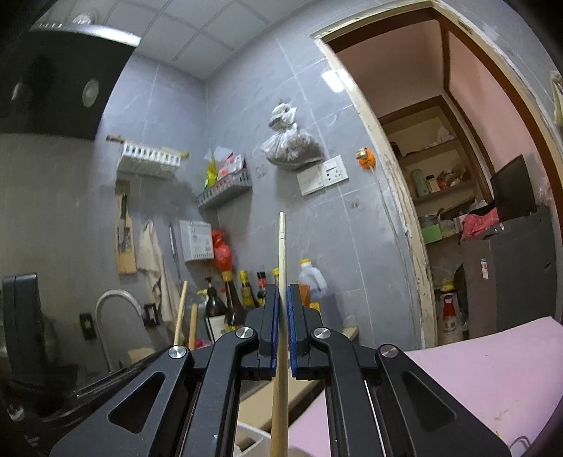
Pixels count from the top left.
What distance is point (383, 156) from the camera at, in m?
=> around 0.580 meters
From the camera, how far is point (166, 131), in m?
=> around 0.852 meters
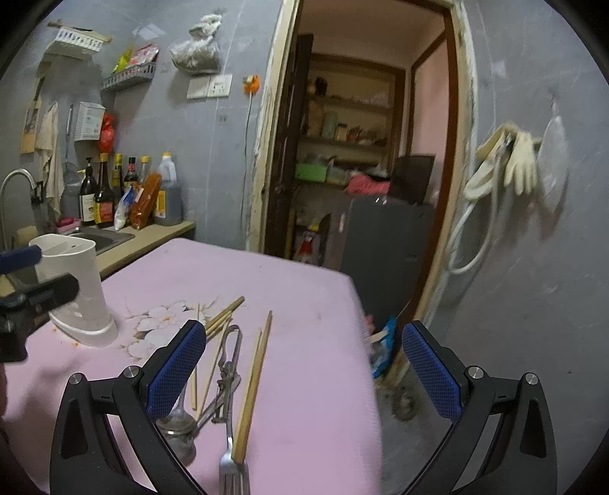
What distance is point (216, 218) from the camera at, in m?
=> around 0.784 meters
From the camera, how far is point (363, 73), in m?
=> around 1.573 meters
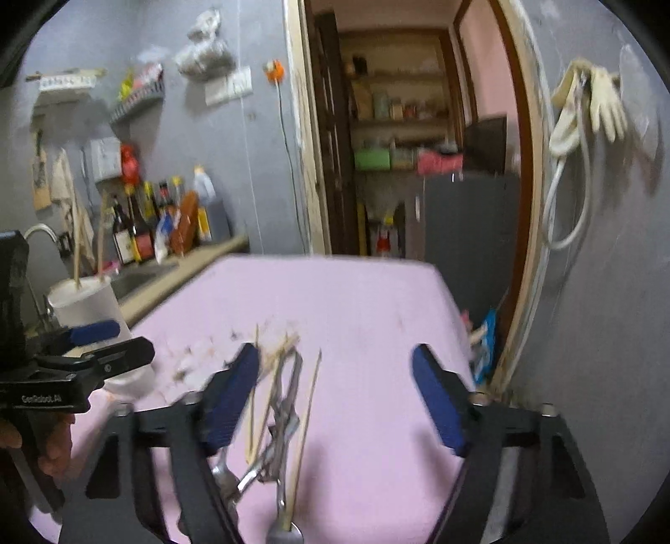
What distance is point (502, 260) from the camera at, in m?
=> around 1.001 meters
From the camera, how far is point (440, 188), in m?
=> around 0.927 meters
